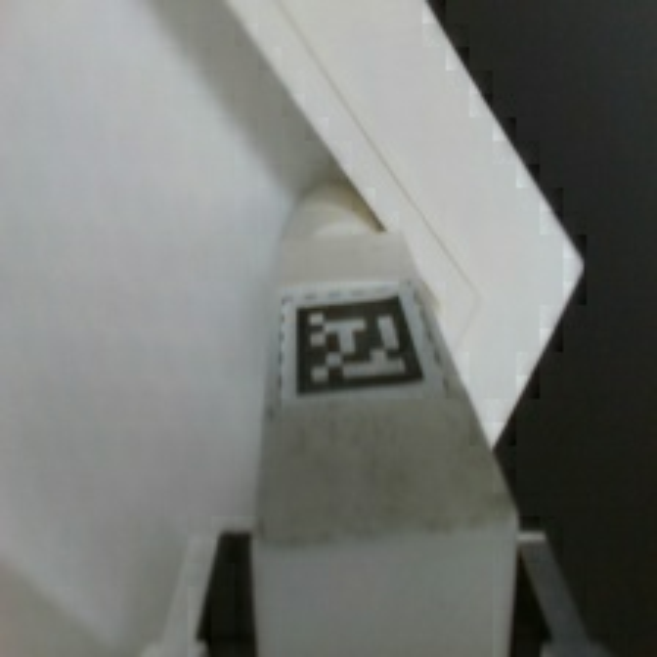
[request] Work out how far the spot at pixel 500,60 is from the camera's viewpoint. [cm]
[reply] About 13.7 cm
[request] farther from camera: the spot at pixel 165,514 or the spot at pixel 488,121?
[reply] The spot at pixel 165,514
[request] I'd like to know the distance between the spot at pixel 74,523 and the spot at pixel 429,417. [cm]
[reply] About 13.0 cm
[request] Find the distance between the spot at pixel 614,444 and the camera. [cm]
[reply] About 16.9 cm
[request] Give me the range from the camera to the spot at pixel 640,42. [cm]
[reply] About 14.0 cm
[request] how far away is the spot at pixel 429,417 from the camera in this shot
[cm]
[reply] About 7.1 cm
